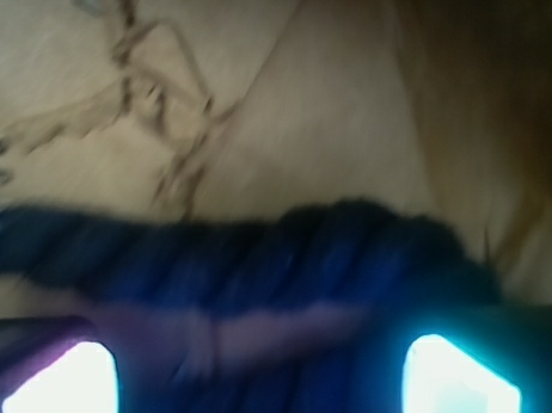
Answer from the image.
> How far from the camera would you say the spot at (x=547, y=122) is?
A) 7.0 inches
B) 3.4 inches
B
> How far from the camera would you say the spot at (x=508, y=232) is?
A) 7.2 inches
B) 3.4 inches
B
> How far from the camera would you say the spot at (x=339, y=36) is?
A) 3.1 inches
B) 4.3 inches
A
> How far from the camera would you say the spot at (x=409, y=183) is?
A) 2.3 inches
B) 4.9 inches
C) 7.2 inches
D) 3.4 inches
D
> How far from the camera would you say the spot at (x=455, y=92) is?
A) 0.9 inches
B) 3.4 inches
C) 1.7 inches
B
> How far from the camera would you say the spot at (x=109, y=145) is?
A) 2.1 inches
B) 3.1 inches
B
